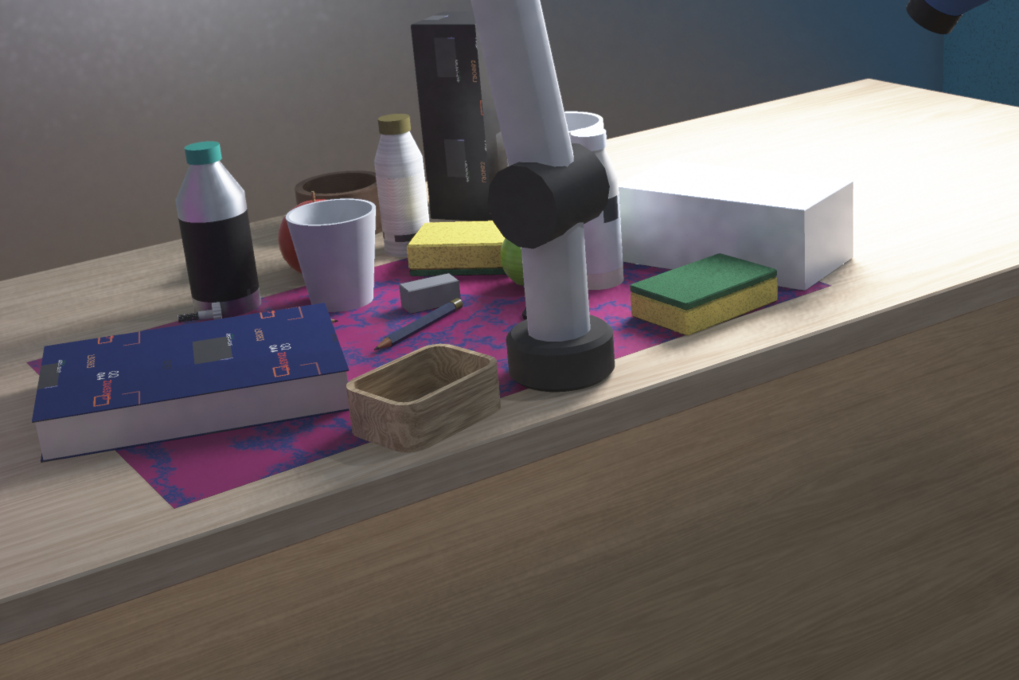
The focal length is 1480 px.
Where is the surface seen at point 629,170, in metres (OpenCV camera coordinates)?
(0.133, -0.188, 1.638)

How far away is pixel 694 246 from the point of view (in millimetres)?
1296

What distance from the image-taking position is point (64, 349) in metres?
1.166

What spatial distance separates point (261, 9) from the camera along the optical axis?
3.774m

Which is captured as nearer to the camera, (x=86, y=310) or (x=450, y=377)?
(x=450, y=377)

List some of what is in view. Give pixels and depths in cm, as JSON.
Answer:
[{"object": "box", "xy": [456, 116], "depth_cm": 147.2}, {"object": "sponge", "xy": [456, 249], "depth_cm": 134.4}]

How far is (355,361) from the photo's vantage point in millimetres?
1179

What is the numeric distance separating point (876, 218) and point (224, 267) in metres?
0.614

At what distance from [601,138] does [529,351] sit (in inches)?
9.96

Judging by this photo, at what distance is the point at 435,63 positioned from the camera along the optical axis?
57.44 inches

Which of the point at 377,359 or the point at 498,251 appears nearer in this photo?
the point at 377,359

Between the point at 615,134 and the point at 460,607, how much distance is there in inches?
83.13

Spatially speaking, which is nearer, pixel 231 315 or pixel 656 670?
pixel 231 315

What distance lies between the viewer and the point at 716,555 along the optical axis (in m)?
2.517

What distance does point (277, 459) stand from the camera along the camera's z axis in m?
1.022

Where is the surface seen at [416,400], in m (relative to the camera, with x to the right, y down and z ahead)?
(-0.063, 0.042, 1.008)

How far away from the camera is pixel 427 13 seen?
392.8 centimetres

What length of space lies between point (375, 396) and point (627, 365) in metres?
0.214
